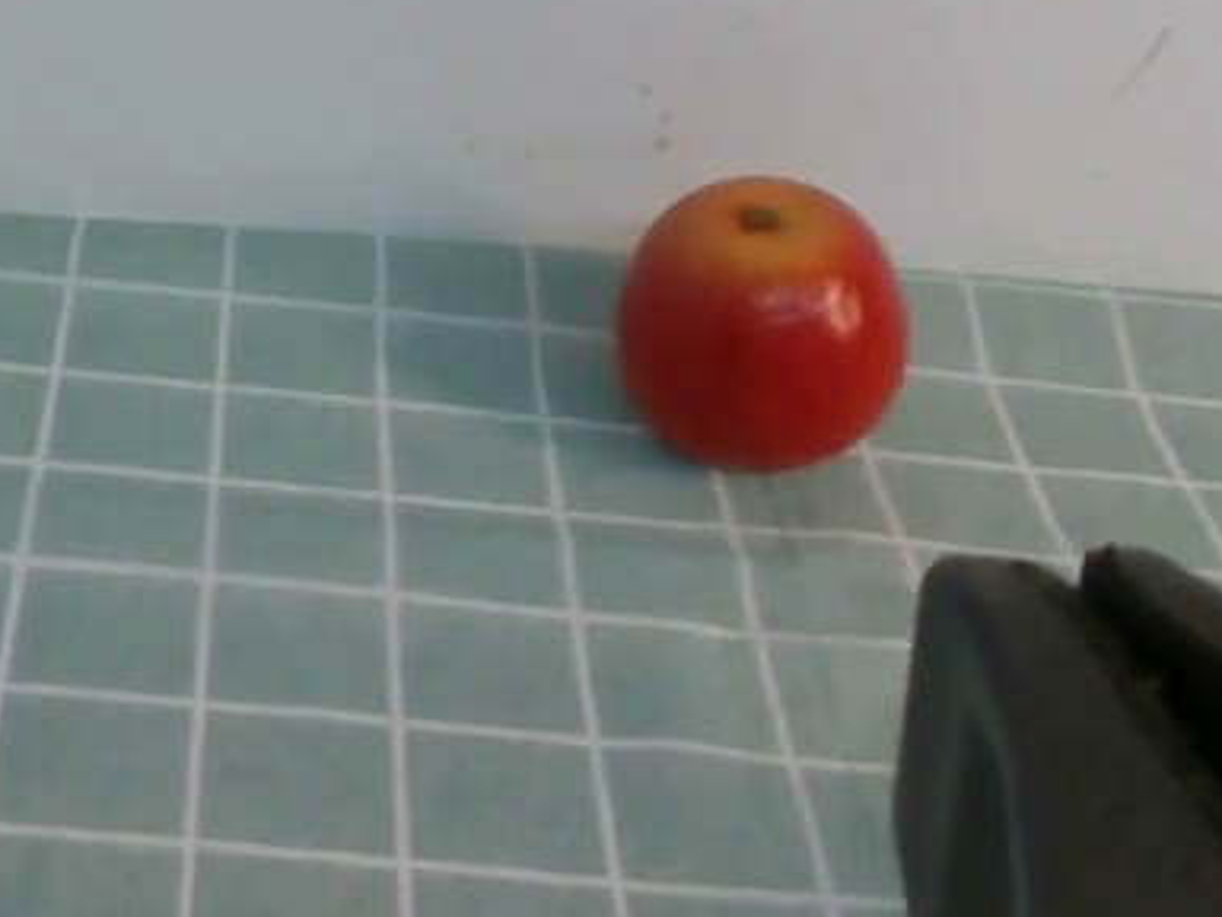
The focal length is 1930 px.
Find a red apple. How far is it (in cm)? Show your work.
Position in the image: (762, 323)
Edges: (763, 179), (763, 472)
Size in the image = 472 - 179 = 293 px
Actual size ≈ 7.9 cm
Distance from the camera = focal length · actual size / size in the image = 1930 · 7.9 / 293 = 52.0 cm
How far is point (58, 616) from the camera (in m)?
0.467
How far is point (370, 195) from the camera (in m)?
0.606
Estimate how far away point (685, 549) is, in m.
0.510
